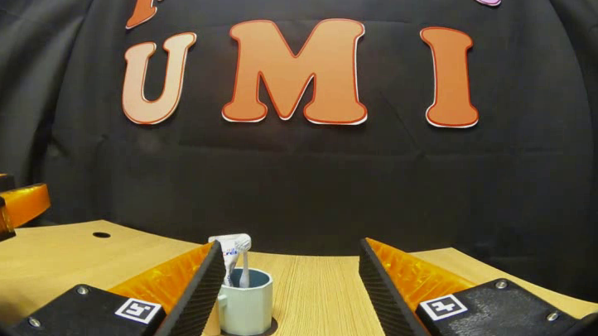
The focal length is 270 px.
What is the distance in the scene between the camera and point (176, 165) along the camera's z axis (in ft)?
2.262

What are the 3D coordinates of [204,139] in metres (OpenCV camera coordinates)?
(-0.248, -0.081, 0.668)

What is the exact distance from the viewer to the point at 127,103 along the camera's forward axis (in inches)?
28.90

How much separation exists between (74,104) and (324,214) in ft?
3.328

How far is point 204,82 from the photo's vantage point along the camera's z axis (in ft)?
2.156

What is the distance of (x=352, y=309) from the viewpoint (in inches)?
13.48

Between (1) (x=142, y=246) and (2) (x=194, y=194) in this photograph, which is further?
(2) (x=194, y=194)

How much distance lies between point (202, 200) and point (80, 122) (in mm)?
628

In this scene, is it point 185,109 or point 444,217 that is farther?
point 185,109

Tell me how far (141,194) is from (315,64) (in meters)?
0.668

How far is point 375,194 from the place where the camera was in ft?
1.947

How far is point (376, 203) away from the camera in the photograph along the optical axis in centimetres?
59.5

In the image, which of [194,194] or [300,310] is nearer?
[300,310]

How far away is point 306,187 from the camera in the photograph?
0.621 metres

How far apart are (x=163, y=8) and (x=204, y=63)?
14.87 inches

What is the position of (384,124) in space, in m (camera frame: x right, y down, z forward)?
(0.195, -0.107, 0.573)

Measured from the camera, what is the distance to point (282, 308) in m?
0.346
